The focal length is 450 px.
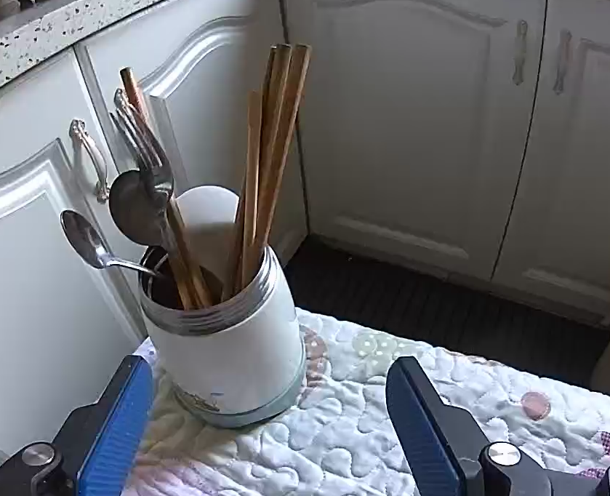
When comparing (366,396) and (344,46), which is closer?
(366,396)

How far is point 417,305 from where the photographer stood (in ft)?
3.295

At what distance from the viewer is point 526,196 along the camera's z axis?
77.7cm

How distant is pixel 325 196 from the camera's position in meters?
1.022

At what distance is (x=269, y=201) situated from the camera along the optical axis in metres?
0.260

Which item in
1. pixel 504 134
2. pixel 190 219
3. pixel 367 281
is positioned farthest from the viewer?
pixel 367 281

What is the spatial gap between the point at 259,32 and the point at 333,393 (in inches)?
23.78

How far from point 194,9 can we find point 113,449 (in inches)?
23.22

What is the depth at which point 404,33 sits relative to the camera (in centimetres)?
67.7

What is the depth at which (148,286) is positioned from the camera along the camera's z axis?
0.260 m

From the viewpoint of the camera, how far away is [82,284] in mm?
493

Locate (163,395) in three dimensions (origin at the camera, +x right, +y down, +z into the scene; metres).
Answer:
(-0.111, 0.118, 0.332)

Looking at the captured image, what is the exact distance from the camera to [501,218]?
33.07 inches

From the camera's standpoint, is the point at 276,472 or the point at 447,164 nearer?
the point at 276,472

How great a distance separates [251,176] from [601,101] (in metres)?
0.642

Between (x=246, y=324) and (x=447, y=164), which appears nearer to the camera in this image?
(x=246, y=324)

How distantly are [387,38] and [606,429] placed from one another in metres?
0.658

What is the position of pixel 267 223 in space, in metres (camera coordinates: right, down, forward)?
(-0.022, -0.014, 0.264)

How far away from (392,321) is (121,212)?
2.645 ft

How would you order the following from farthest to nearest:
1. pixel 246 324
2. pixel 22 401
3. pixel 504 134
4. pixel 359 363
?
1. pixel 504 134
2. pixel 22 401
3. pixel 359 363
4. pixel 246 324

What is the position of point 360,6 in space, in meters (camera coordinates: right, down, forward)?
(0.102, -0.405, 0.674)

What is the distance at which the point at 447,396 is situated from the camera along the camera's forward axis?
30.8cm

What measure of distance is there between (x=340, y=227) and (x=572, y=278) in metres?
0.550
